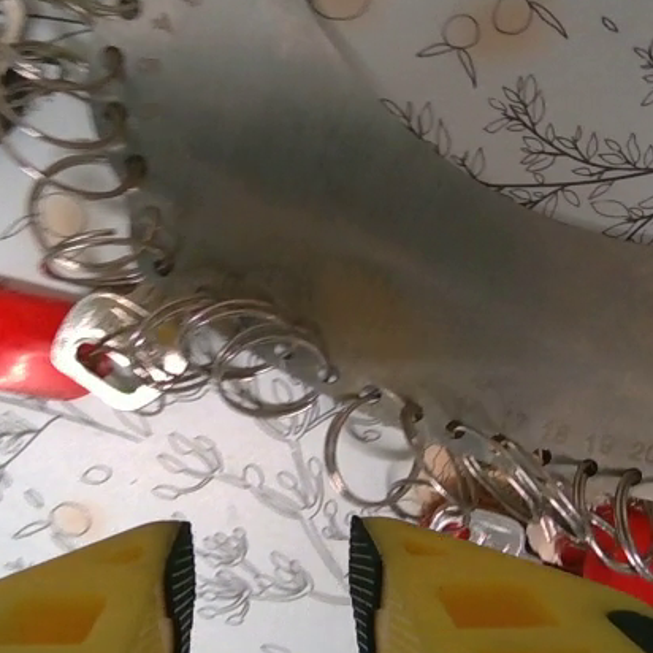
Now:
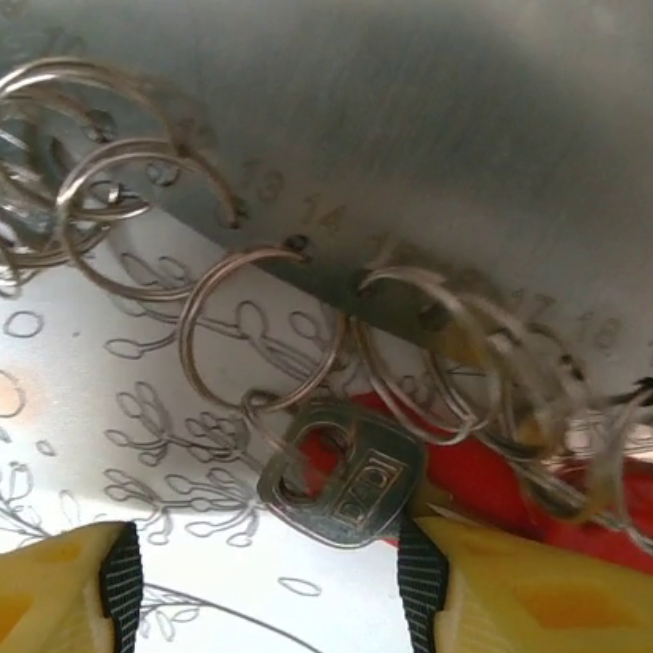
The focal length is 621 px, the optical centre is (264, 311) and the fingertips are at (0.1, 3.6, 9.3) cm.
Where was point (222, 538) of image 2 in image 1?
[223, 618]
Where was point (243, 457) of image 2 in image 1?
[242, 562]
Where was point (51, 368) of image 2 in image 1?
[112, 504]
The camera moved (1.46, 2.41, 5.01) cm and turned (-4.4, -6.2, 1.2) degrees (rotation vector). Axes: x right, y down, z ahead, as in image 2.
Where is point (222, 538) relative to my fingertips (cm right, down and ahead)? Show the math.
Match in image 1: (223, 618)
Lens distortion: small
Corrected for the turn = (223, 618) rotated by (4.4, 6.2, -1.2) degrees = (296, 561)
Disparity in x = 296 − 222 = 74 px
Pixels from centre = 296 − 264 = 32 px
Depth = (focal length × move right − pixels from centre × move ahead) ÷ disparity = (621 × 1.46 − 32 × 5.01) ÷ 74 = (906.66 − 160.32) ÷ 74 = 746.34 ÷ 74 = 10.1 cm
Right of the camera = (x − centre x) × depth ÷ focal length = (222 − 264) × 10.1 ÷ 621 = -0.7 cm
Down from the camera = (y − centre y) × depth ÷ focal length = (538 − 311) × 10.1 ÷ 621 = 3.7 cm
Offset = (right, down, depth) − fingertips = (-0.7, 3.7, 10.1) − (0.1, 3.6, 9.3) = (-0.8, 0.1, 0.8) cm
Between the fingers? maybe
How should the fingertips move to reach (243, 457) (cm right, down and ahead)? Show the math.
Match in image 1: (242, 562)
Lens distortion: small
Corrected for the turn = (242, 562) rotated by (4.4, 6.2, -1.2) degrees = (314, 508)
Disparity in x = 314 − 243 = 71 px
Pixels from centre = 314 − 264 = 50 px
Depth = (focal length × move right − pixels from centre × move ahead) ÷ disparity = (621 × 1.46 − 50 × 5.01) ÷ 71 = (906.66 − 250.5) ÷ 71 = 656.16 ÷ 71 = 9.2 cm
Right of the camera = (x − centre x) × depth ÷ focal length = (243 − 264) × 9.2 ÷ 621 = -0.3 cm
Down from the camera = (y − centre y) × depth ÷ focal length = (457 − 311) × 9.2 ÷ 621 = 2.2 cm
Offset = (right, down, depth) − fingertips = (-0.3, 2.2, 9.2) − (0.1, 3.6, 9.3) = (-0.4, -1.4, -0.1) cm
Between the fingers? maybe
